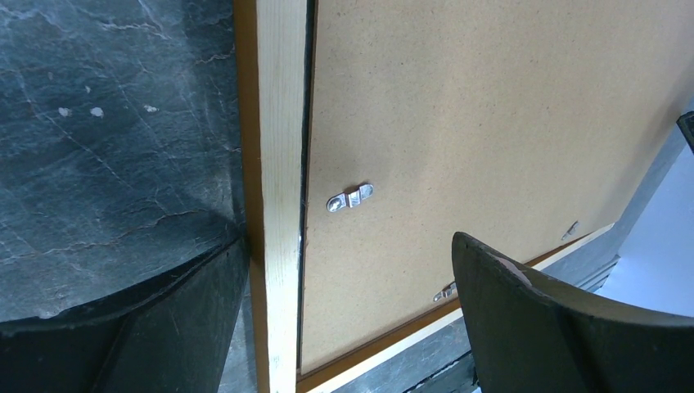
Estimate the distance from the camera to the surface at x=56, y=268. Report lengths in centimetres.
Answer: It's 11.4 cm away.
From the camera, how far is the surface at x=349, y=169 (centimetres)?
Answer: Around 16.0 cm.
For the log: distance between the surface at x=97, y=318 and the surface at x=135, y=350 (centimetres)?
Answer: It's about 1.0 cm.
does the surface at x=97, y=318 exceed 4.7 cm in distance from the camera
Answer: yes
Let me know the depth of the surface at x=357, y=132. Report lengths in centimetres.
Answer: Somewhere near 15.2 cm.
